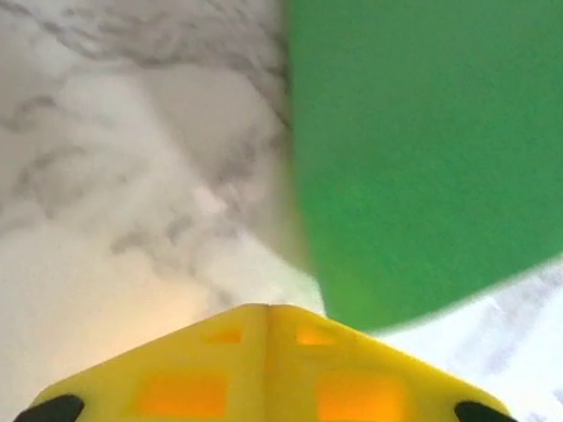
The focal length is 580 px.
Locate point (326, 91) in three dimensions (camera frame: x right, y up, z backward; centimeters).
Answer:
(0.7, 1.8, -8.8)

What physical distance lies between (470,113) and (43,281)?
75 millimetres

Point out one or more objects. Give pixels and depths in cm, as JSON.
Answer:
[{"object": "paper", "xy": [473, 55], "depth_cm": 9.9}]

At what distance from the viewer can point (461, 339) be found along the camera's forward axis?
151 millimetres

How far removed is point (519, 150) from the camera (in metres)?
0.112

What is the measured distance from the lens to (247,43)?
0.082 meters

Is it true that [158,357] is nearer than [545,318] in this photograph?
Yes

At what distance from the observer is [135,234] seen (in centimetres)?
8.5

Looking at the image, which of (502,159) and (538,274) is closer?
(502,159)

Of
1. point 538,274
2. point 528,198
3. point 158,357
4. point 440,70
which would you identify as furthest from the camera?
point 538,274

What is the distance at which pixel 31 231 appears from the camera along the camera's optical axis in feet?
0.247

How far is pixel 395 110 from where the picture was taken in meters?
0.094

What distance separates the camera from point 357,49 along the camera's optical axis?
8.7 centimetres

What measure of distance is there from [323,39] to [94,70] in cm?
3.4

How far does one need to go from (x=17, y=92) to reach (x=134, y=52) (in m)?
0.015

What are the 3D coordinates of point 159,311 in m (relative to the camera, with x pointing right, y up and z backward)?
(-0.019, -0.016, -0.093)

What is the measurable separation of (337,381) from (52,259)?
41 millimetres

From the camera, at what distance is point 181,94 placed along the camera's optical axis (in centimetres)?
7.9
